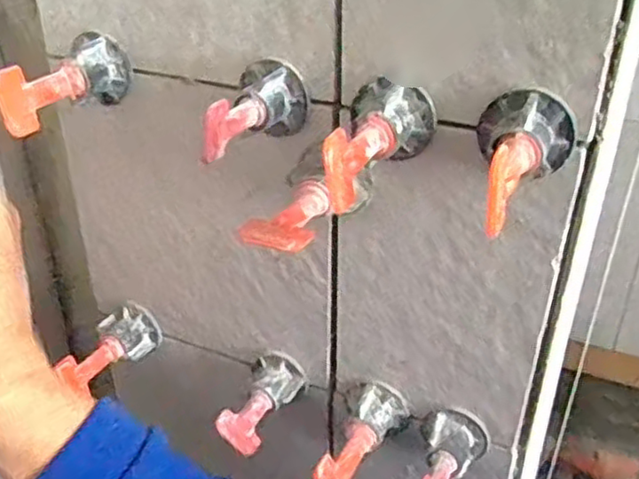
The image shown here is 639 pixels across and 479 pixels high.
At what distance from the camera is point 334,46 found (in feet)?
0.84

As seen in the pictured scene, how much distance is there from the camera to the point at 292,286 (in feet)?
1.05

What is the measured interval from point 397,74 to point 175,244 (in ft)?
0.50

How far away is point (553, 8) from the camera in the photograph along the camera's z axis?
0.21m

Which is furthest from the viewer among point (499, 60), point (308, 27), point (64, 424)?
point (64, 424)

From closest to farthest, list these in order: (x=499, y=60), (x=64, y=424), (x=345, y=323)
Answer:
(x=499, y=60), (x=64, y=424), (x=345, y=323)

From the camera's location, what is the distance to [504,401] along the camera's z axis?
11.87 inches

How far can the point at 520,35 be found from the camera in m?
0.22

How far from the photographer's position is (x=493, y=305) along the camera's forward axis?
0.28m

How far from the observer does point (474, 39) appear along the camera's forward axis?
9.05 inches

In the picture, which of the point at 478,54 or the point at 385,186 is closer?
the point at 478,54

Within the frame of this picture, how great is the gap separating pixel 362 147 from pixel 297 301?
0.12 metres

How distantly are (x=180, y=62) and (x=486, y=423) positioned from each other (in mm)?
209

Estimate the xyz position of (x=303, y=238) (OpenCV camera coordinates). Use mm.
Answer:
(-5, 0, 239)

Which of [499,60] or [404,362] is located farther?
[404,362]

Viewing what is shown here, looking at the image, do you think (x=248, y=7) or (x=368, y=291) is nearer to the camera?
(x=248, y=7)

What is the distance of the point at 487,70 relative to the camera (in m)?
0.23

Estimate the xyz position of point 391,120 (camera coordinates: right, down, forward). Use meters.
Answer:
(0.025, -0.042, 0.239)

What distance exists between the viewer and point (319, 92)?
0.878 feet

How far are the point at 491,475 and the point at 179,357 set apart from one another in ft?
0.58

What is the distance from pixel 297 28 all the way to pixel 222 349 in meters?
0.18

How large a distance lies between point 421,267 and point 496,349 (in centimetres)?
4.8

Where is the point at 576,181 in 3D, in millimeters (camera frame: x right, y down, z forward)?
(90, -20, 240)
